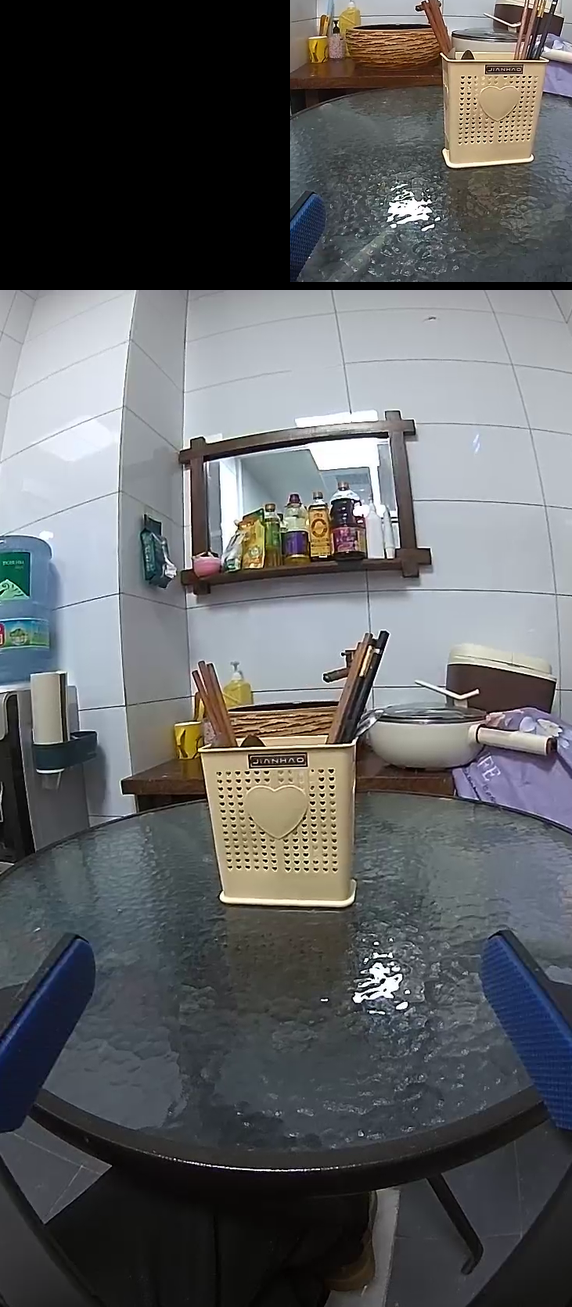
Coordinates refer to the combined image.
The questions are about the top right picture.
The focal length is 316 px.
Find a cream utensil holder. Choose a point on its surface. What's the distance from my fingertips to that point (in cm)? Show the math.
Where the fingertips would meet: pixel (452, 182), depth ~ 13.1 cm
Cream utensil holder: pixel (493, 110), depth ~ 42.6 cm
Forward = object depth - fingertip depth = 42.6 - 13.1 = 29.5 cm
Right of the fingertips ~ 5.6 cm
Down from the fingertips ~ -2.2 cm
Total distance = sqrt(forward**2 + right**2 + down**2) = sqrt(29.5**2 + 5.6**2 + (-2.2)**2) = 30.1 cm
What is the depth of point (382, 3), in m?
1.375
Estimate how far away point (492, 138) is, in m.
0.442
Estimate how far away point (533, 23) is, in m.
0.457
